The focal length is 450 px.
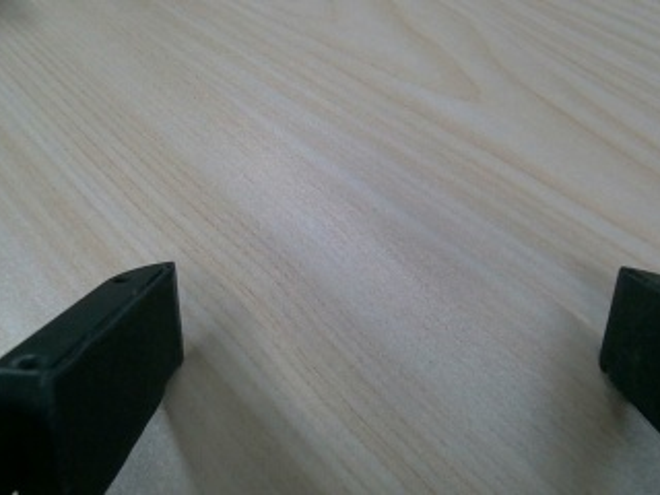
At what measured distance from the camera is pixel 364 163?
0.398ft

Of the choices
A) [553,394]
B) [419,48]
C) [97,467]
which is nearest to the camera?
[97,467]

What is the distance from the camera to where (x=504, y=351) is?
0.317 ft

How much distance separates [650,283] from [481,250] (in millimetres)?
41

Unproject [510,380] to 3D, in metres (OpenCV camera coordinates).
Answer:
(0.038, 0.028, 0.094)

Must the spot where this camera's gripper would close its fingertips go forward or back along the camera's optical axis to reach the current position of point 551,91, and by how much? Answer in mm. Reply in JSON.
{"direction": "forward", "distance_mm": 20}

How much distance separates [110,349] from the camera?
0.062 m

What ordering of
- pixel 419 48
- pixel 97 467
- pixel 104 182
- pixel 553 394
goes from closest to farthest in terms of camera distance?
pixel 97 467 < pixel 553 394 < pixel 104 182 < pixel 419 48

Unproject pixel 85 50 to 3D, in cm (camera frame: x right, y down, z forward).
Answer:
(-7.8, -6.3, 14.5)

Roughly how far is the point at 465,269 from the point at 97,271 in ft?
0.288

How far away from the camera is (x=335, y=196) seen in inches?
4.59

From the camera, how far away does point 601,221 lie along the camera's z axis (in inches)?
4.36

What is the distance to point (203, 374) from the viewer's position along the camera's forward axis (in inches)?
3.81

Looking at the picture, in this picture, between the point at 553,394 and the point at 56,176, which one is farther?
the point at 56,176

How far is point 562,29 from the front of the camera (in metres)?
0.144

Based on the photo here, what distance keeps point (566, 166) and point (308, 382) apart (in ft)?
0.291

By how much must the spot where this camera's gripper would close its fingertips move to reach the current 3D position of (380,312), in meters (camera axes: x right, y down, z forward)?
(-0.001, 0.008, -0.010)

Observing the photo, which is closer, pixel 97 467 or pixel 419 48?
pixel 97 467

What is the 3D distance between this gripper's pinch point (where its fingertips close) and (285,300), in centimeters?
2.5

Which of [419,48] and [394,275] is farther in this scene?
[419,48]

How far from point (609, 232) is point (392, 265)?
5.5cm

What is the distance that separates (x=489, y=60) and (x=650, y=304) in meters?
0.096

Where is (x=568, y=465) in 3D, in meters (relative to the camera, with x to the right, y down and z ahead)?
(0.047, 0.043, 0.086)

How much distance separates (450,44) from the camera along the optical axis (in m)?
0.142

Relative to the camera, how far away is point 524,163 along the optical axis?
120 millimetres

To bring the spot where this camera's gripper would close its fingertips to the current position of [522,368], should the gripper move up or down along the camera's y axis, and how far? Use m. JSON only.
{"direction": "down", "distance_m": 0.019}

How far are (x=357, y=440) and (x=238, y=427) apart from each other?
0.024 m
